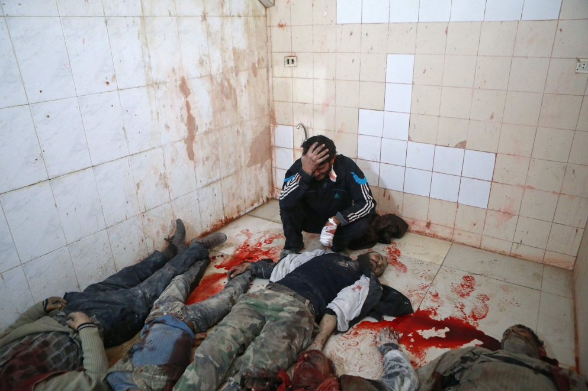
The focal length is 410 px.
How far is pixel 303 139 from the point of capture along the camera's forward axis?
4.04 m

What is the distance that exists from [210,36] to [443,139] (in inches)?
82.2

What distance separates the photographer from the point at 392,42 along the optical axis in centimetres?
328

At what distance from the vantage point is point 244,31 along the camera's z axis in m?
3.68

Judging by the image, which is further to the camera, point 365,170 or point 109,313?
point 365,170

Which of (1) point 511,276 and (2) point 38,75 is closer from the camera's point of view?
(2) point 38,75

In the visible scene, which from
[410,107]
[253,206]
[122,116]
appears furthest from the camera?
[253,206]

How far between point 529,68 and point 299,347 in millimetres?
2404

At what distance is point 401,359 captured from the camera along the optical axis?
214cm

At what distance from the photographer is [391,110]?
3462 mm

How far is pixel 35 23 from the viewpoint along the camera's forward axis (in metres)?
2.30

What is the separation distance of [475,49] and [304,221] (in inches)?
72.7

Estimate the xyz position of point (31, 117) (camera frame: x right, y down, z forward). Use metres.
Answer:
(-1.53, -0.45, 2.37)

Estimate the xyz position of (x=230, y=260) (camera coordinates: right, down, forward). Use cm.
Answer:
(-52, 53, 333)

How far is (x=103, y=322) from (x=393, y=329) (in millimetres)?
1719

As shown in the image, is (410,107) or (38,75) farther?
(410,107)

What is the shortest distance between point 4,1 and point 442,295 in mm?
3151

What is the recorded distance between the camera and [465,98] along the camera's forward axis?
310 cm

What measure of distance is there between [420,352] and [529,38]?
2.19 metres

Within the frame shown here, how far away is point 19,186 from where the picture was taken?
2.38 metres

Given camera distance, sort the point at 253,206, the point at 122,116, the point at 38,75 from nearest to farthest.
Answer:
the point at 38,75 → the point at 122,116 → the point at 253,206

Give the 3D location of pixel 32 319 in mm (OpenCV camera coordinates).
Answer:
(-1478, 702, 2304)

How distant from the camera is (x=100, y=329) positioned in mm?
2349
